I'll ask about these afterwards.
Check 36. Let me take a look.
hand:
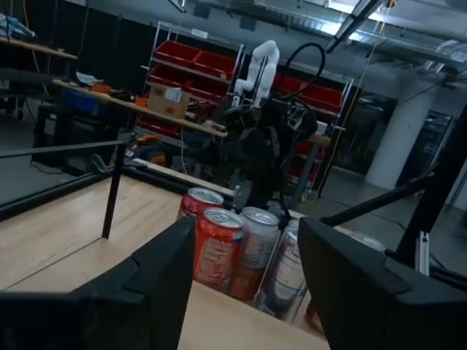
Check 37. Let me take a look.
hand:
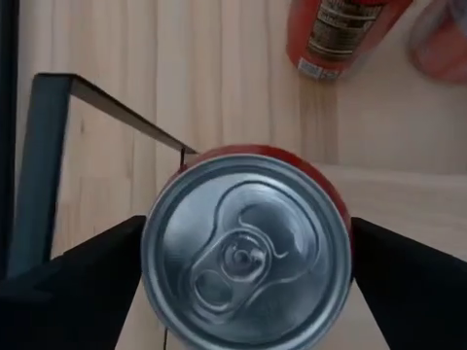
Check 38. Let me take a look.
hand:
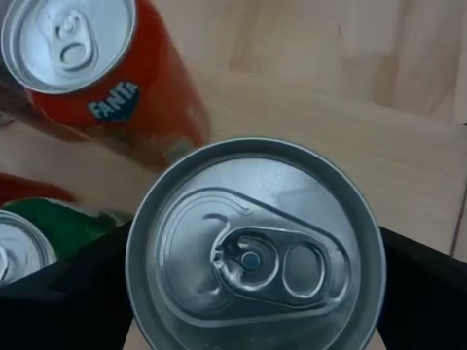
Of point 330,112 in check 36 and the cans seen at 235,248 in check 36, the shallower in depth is the cans seen at 235,248 in check 36.
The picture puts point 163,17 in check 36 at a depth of 4.23 m.
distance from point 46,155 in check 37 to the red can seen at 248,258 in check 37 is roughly 0.06 m
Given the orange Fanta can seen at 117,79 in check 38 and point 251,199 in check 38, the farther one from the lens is the orange Fanta can seen at 117,79 in check 38.
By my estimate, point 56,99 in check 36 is 3.50 m from the camera.
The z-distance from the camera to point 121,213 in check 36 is 0.60 m.
